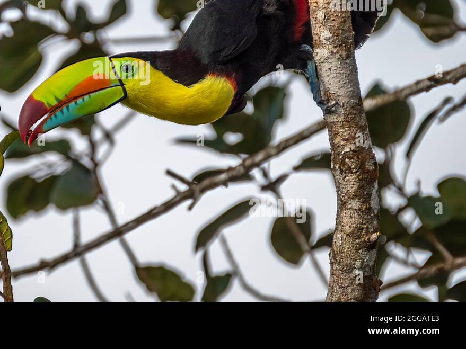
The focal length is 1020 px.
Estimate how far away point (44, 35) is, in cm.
150.8
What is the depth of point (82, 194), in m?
1.51
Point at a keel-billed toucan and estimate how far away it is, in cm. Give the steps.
Location: (198, 60)
Edge pixels: (18, 126), (374, 14)
Span in pixels = √((374 − 18)² + (126 − 14)²) = 373 px
True span ≈ 42.0 cm
Depth = focal length × true span ÷ span in pixels = 1020 × 42.0 ÷ 373 = 114.9 cm
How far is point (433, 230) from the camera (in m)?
1.43
